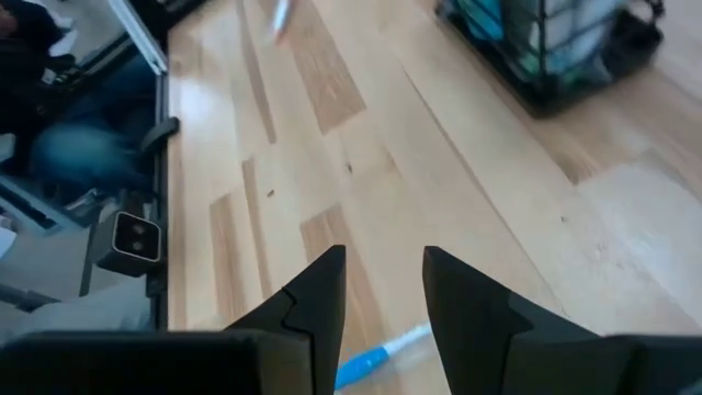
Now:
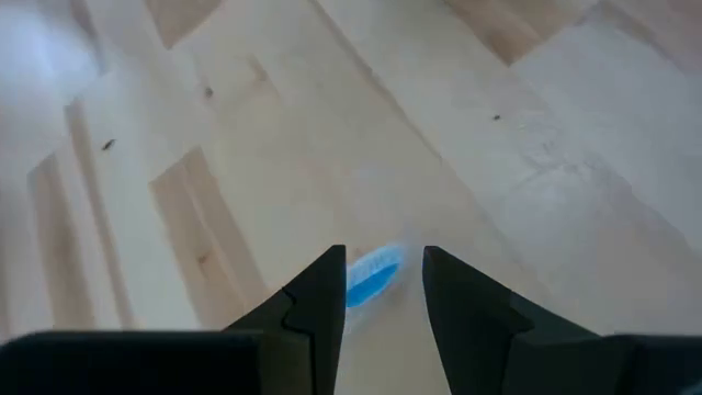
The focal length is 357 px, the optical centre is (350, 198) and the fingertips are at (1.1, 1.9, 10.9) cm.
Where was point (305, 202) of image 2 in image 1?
[414, 257]
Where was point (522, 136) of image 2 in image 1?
[581, 236]
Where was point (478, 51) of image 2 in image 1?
[552, 170]
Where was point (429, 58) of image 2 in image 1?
[516, 170]
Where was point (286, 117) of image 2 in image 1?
[406, 195]
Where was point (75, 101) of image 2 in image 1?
[250, 158]
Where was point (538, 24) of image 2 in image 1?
[599, 158]
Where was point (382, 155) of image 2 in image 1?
[474, 232]
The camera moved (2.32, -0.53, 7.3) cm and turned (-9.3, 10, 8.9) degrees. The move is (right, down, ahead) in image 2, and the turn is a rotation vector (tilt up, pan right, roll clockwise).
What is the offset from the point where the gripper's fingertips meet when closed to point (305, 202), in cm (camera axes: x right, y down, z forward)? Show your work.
Match in image 1: (414, 257)
Lens distortion: small
With the camera's turn undone = (414, 257) rotated by (9.3, -10, -8.9) degrees = (354, 193)
Parallax in x = 354 - 305 = 49 px
Pixels from centre = 354 - 350 = 4 px
Depth = (focal length × move right - pixels from centre × move ahead) / parallax = (357 × 2.32 - 4 × 7.3) / 49 = (828.24 - 29.2) / 49 = 799.04 / 49 = 16.3 cm
Right of the camera = (x - centre x) × depth / focal length = (305 - 350) × 16.3 / 357 = -2.1 cm
Down from the camera = (y - centre y) × depth / focal length = (202 - 198) × 16.3 / 357 = 0.2 cm
From the fingertips = (right, down, depth) - fingertips = (-2.1, 0.2, 16.3) - (1.1, 1.9, 10.9) = (-3.2, -1.7, 5.4) cm
Between the fingers? no
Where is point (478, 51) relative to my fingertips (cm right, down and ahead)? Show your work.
Match in image 1: (552, 170)
Lens distortion: small
With the camera's turn undone = (552, 170) rotated by (9.3, -10, -8.9) degrees = (471, 90)
Parallax in y = 90 - 51 = 39 px
Pixels from centre = 90 - 198 = -108 px
Depth = (focal length × move down - pixels from centre × move ahead) / parallax = (357 × (-0.53) - (-108) × 7.3) / 39 = (-189.21 - (-788.4)) / 39 = 599.19 / 39 = 15.4 cm
Right of the camera = (x - centre x) × depth / focal length = (478 - 350) × 15.4 / 357 = 5.5 cm
Down from the camera = (y - centre y) × depth / focal length = (51 - 198) × 15.4 / 357 = -6.3 cm
From the fingertips = (right, down, depth) - fingertips = (5.5, -6.3, 15.4) - (1.1, 1.9, 10.9) = (4.4, -8.2, 4.5) cm
Between the fingers? no
